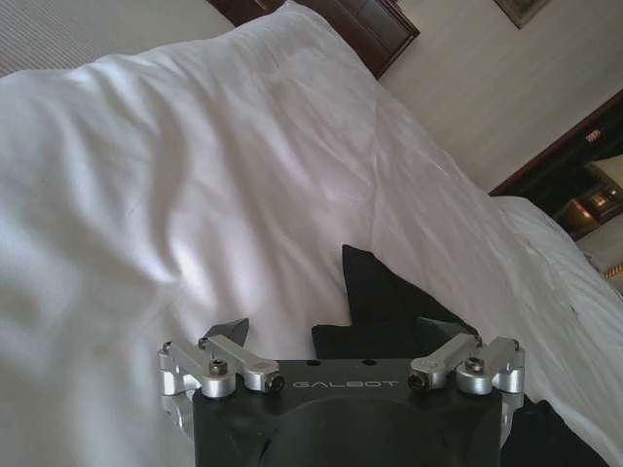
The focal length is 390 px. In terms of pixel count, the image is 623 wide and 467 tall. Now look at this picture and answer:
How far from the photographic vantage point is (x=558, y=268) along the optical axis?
4.067 feet

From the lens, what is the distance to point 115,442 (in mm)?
147

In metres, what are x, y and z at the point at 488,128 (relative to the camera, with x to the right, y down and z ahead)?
(1.507, -0.957, 3.299)

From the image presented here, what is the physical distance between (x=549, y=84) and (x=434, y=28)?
40.83 inches

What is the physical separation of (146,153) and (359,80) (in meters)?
0.88

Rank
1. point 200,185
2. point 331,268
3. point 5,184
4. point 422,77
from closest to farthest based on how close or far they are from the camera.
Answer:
point 5,184 → point 200,185 → point 331,268 → point 422,77

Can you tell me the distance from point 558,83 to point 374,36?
161.1 centimetres

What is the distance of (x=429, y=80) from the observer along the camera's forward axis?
315.3 centimetres

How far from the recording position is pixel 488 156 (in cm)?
341.6

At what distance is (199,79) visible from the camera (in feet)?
1.26

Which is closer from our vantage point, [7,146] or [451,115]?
[7,146]

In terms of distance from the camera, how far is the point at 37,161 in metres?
0.19

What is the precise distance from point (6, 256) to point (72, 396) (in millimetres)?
65

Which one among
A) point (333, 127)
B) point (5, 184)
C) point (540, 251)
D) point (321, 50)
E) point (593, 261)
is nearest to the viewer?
point (5, 184)

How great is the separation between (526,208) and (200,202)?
1662mm

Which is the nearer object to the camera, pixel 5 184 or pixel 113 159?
pixel 5 184

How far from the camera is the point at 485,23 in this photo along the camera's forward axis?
2.90 metres

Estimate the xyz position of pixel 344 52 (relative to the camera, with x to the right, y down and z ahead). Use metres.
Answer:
(0.094, -0.581, 1.183)

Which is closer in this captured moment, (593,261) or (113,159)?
(113,159)

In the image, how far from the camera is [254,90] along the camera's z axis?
1.491 ft

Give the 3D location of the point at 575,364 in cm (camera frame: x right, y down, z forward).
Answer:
(47.1, 22.4, 68.6)

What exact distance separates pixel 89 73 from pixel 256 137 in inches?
6.01

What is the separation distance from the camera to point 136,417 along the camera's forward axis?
0.16 metres
